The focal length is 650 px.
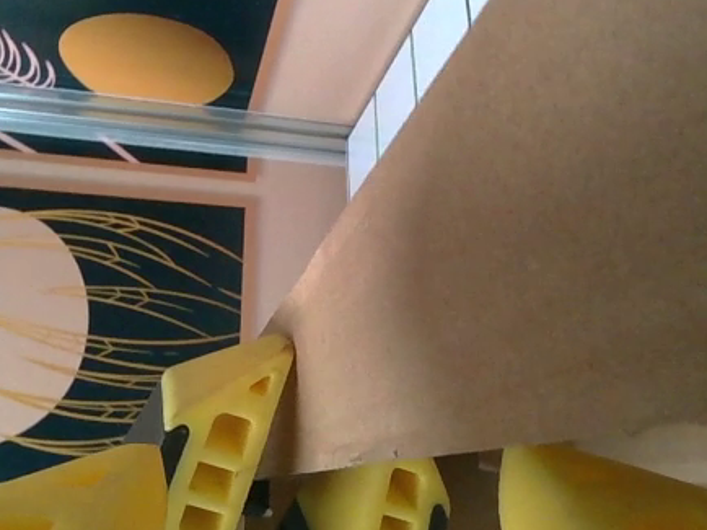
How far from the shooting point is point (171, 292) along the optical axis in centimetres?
70.3

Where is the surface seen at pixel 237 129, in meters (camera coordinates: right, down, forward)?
(-0.140, -0.163, 0.761)

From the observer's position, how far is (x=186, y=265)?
71.6 centimetres

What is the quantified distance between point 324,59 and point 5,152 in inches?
14.64

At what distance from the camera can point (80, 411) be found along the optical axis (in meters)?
0.64

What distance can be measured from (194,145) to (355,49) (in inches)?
9.01

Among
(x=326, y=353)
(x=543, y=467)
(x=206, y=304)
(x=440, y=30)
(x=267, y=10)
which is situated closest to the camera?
(x=543, y=467)

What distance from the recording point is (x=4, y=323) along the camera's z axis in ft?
2.12

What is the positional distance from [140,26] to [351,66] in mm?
217

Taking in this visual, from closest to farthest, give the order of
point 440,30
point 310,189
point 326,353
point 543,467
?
1. point 543,467
2. point 326,353
3. point 440,30
4. point 310,189

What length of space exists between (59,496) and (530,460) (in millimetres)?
58

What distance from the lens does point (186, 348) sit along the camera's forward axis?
27.17 inches

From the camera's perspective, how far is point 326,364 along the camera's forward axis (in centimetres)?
14.0

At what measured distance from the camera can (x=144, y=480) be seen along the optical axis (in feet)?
0.27

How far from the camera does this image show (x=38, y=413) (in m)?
0.63

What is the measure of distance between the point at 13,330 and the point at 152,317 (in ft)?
0.46

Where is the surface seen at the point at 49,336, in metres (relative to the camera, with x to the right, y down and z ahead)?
(-0.316, 0.075, 0.654)

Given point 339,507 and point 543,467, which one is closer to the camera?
point 543,467

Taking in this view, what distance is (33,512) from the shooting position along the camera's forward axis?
0.230 ft

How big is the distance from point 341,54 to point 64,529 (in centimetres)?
63.9

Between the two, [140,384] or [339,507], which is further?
[140,384]

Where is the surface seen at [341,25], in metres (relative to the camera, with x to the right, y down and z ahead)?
(-0.012, -0.231, 0.612)
